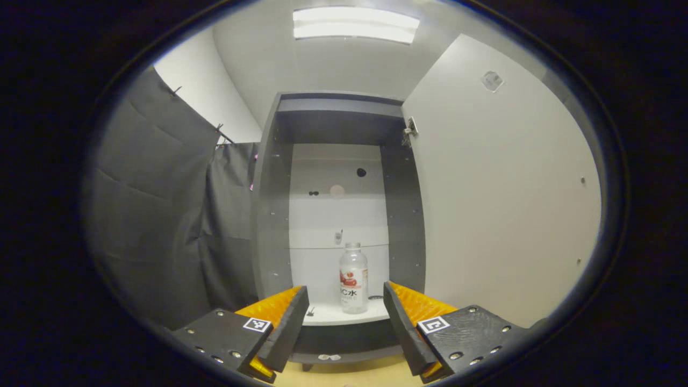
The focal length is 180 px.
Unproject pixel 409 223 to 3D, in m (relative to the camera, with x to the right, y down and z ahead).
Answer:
(0.191, 0.093, 0.463)

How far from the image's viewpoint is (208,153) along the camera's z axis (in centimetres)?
101.4

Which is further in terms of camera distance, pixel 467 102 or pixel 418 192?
pixel 418 192

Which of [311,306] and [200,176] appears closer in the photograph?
[311,306]

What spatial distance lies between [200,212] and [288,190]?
0.822 meters

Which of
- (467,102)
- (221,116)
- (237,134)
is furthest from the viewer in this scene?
(237,134)

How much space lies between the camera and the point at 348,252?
361 millimetres

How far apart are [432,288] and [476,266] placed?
6.04 inches

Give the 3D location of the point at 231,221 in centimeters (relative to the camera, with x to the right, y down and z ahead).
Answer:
(-71.8, 19.6, 93.2)

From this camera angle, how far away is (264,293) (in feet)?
0.875

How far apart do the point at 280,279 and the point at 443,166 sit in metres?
0.498

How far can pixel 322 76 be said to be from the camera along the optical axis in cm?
178.9

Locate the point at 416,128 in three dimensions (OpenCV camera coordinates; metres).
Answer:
(0.190, -0.194, 0.385)

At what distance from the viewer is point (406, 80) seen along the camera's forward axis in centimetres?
178.2

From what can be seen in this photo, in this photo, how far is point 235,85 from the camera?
1744 mm

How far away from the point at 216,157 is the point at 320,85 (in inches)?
72.33

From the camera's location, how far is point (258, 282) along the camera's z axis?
26.8cm

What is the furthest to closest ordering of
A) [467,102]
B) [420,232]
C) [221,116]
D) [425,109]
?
[221,116], [420,232], [425,109], [467,102]

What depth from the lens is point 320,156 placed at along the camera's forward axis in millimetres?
689

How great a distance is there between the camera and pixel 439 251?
0.302m

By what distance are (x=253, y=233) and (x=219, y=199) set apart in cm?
95.6

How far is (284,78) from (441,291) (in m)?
2.876

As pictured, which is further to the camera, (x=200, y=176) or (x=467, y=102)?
(x=200, y=176)
